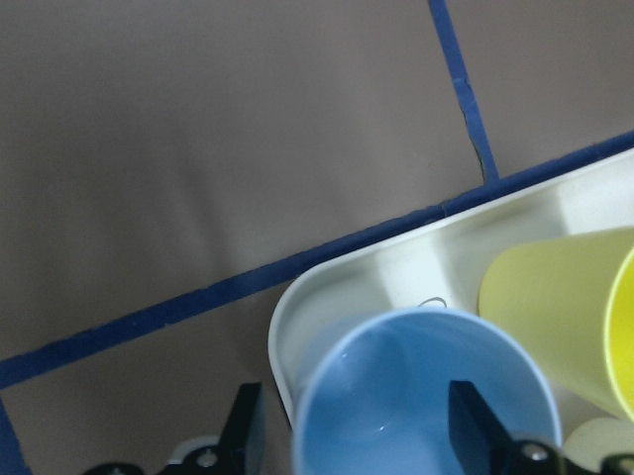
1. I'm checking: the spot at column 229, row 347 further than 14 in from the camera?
no
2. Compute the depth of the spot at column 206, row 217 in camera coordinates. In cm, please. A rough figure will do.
20 cm
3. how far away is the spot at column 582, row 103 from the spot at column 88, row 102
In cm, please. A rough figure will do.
24 cm
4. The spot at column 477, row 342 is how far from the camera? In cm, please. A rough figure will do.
19 cm
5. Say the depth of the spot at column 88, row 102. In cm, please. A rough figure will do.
18 cm
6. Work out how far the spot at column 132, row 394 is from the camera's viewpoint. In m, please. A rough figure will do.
0.19 m
